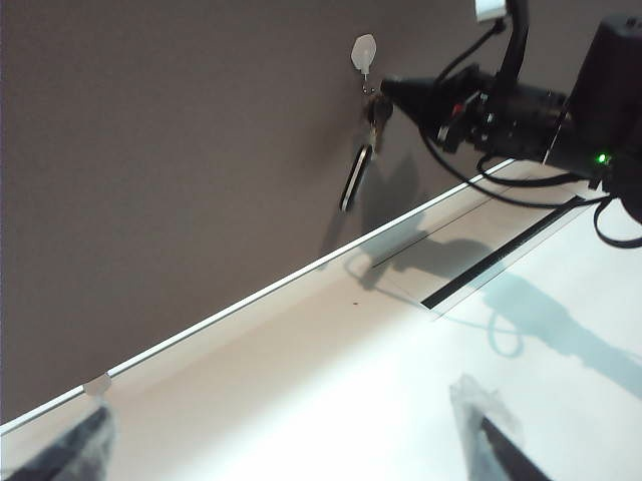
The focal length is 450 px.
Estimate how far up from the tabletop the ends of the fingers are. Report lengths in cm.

about 28.5 centimeters

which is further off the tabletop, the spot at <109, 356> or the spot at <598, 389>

the spot at <109, 356>

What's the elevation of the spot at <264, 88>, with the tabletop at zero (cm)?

about 23.9 centimeters

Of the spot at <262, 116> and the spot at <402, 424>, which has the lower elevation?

the spot at <402, 424>

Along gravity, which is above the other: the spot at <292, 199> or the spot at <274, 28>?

the spot at <274, 28>

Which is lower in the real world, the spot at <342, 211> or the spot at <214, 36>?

the spot at <342, 211>

